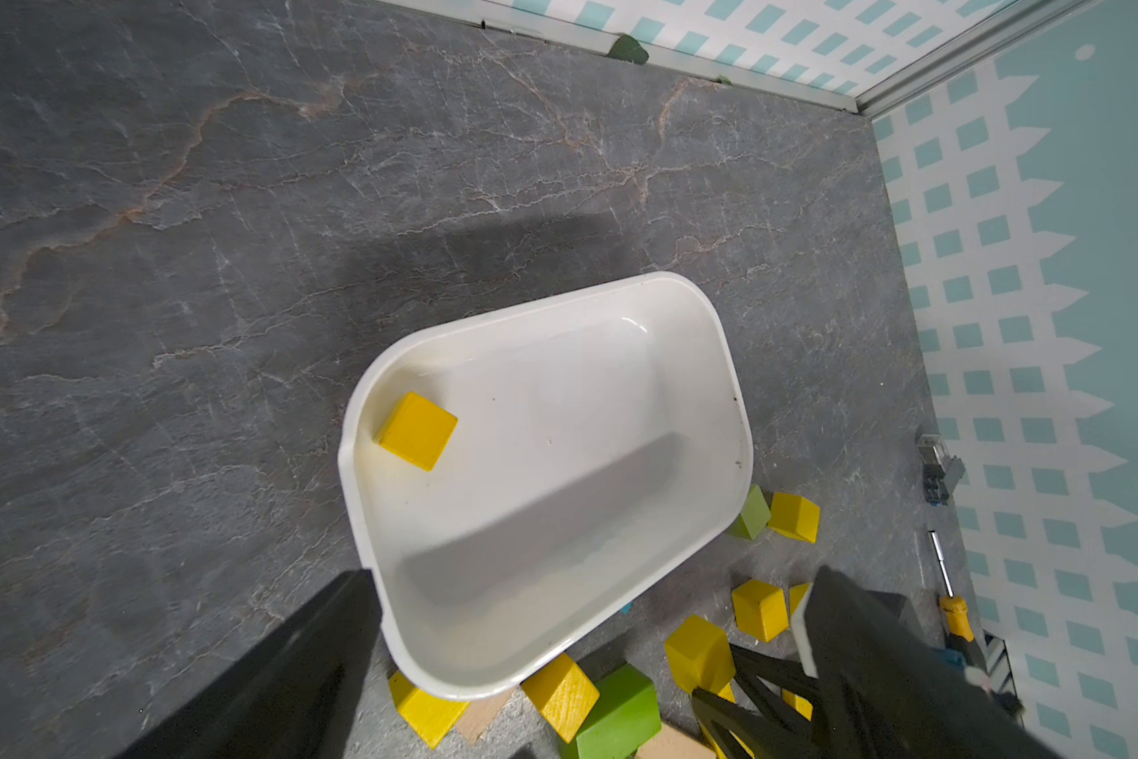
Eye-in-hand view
To put the yellow block at <418, 426> where the white tray at <593, 471> is, should it go right or left in the photo? -> Right
Considering the gripper fingers open to 0.013m, is the yellow block at <418, 426> narrow enough to fit between them? Yes or no? -> No
